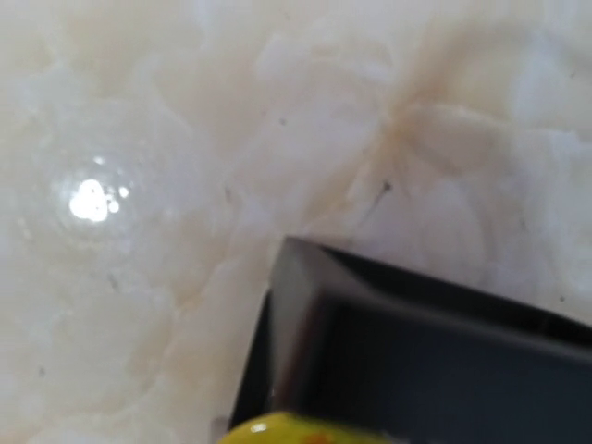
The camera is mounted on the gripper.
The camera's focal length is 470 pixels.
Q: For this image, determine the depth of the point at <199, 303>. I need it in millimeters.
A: 107
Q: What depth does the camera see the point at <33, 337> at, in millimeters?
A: 105
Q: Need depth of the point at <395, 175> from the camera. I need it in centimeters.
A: 10.8
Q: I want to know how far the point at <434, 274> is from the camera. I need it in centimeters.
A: 10.9
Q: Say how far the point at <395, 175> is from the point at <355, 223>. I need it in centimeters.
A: 1.5
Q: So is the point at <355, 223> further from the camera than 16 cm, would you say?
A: No.
